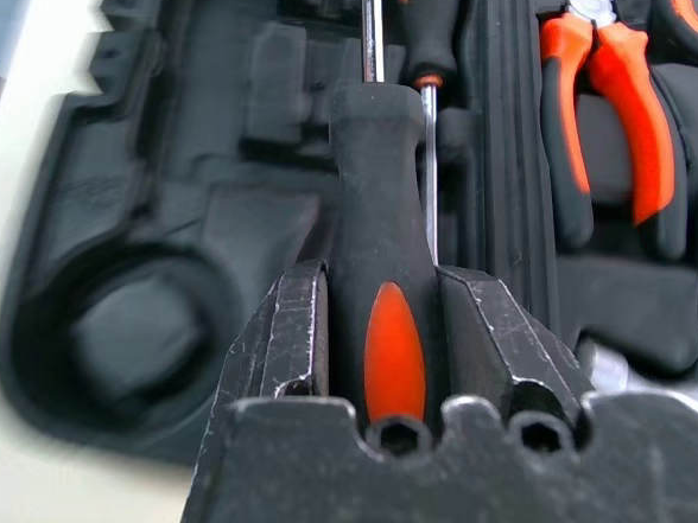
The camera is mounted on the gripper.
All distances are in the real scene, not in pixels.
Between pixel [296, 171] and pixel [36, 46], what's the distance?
124 mm
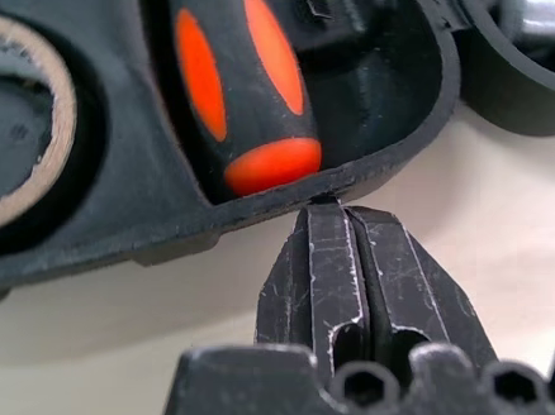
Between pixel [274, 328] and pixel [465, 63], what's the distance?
103 mm
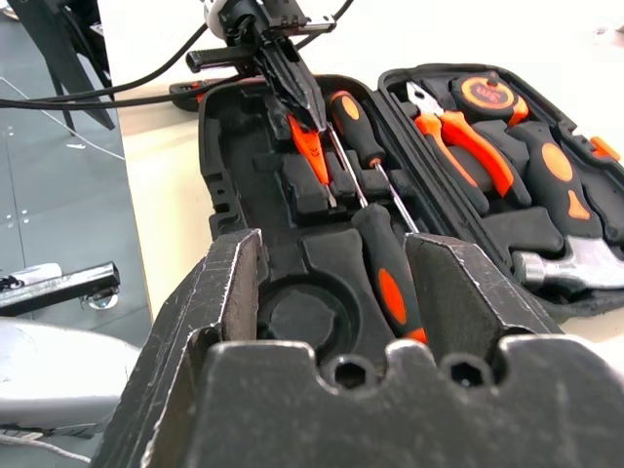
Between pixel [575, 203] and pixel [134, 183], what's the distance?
301 mm
